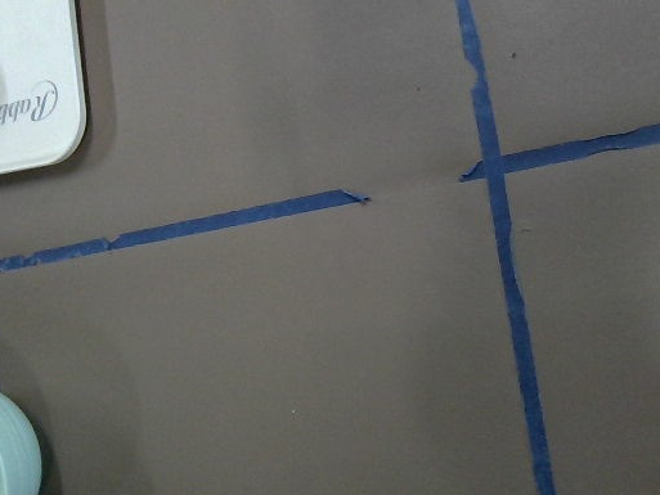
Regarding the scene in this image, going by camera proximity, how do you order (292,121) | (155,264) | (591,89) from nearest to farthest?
(591,89)
(292,121)
(155,264)

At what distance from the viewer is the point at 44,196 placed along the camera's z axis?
444 millimetres

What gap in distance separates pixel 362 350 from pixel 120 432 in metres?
0.194

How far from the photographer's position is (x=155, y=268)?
0.412 meters

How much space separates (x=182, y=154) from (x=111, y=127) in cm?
6.2

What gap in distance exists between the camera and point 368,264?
356mm

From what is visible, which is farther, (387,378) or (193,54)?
(193,54)

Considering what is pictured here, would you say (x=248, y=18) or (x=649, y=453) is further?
(x=248, y=18)

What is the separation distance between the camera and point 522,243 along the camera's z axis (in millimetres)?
322

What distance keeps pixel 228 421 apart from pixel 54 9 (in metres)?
0.315

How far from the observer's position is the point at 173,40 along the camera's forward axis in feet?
1.300

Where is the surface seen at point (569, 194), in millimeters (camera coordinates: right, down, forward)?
(128, -28, 312)

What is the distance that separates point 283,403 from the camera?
0.383m

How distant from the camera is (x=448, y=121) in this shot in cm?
33.3

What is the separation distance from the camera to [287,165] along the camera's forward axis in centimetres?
37.1

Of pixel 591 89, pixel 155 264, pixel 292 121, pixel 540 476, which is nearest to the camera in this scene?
pixel 591 89

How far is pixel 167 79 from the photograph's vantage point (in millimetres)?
400

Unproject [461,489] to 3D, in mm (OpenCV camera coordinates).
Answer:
(75, 139, 344)

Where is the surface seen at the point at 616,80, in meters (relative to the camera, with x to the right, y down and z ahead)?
(0.149, -0.087, 0.300)

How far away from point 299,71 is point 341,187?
7.7 centimetres

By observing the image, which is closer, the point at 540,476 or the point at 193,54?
the point at 540,476

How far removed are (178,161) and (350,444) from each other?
8.42 inches

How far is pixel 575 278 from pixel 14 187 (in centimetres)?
39.8
